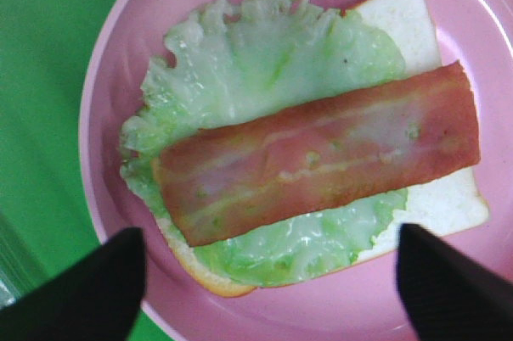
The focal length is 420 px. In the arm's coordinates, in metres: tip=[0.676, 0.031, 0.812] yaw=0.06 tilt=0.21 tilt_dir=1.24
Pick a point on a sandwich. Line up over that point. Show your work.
Sandwich: at (253, 210)
Spot straight below the gripper: (259, 209)
Gap right in the picture ≈ -0.002 m
Gap up in the picture ≈ -0.001 m
Picture right, in the arm's axes = (cos(yaw), sin(yaw)) = (cos(0.06), sin(0.06)) = (0.998, 0.060)
Picture up, in the arm's axes = (-sin(yaw), cos(yaw)) = (-0.060, 0.998)
Move = gap right × picture right + gap up × picture up = -0.002 × (0.998, 0.060) + (-0.001) × (-0.060, 0.998) = (-0.002, -0.001) m
Target = tip + move = (0.676, 0.031) + (-0.002, -0.001) = (0.674, 0.030) m
Distance to move = √((-0.002)² + (-0.001)²) = 0.002 m
Lined up before moving (within 0.02 m)? 0.002 < 0.02, so yes
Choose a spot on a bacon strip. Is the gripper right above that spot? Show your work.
Bacon strip: at (333, 151)
Spot straight below the gripper: (259, 209)
Gap right in the picture ≈ 0.028 m
Gap up in the picture ≈ 0.022 m
Picture right, in the arm's axes = (cos(yaw), sin(yaw)) = (cos(0.06), sin(0.06)) = (0.998, 0.060)
Picture up, in the arm's axes = (-sin(yaw), cos(yaw)) = (-0.060, 0.998)
Move = gap right × picture right + gap up × picture up = 0.028 × (0.998, 0.060) + 0.022 × (-0.060, 0.998) = (0.027, 0.024) m
Target = tip + move = (0.676, 0.031) + (0.027, 0.024) = (0.703, 0.055) m
Distance to move = √(0.027² + 0.024²) = 0.036 m
Lined up (within 0.02 m)? 0.036 ≥ 0.02, so no
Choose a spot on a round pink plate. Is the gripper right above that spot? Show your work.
Round pink plate: at (342, 318)
Spot straight below the gripper: (259, 209)
Gap right in the picture ≈ 0.041 m
Gap up in the picture ≈ -0.061 m
Picture right, in the arm's axes = (cos(yaw), sin(yaw)) = (cos(0.06), sin(0.06)) = (0.998, 0.060)
Picture up, in the arm's axes = (-sin(yaw), cos(yaw)) = (-0.060, 0.998)
Move = gap right × picture right + gap up × picture up = 0.041 × (0.998, 0.060) + (-0.061) × (-0.060, 0.998) = (0.045, -0.058) m
Target = tip + move = (0.676, 0.031) + (0.045, -0.058) = (0.721, -0.027) m
Distance to move = √(0.045² + (-0.058)²) = 0.073 m
Lined up (within 0.02 m)? 0.073 ≥ 0.02, so no
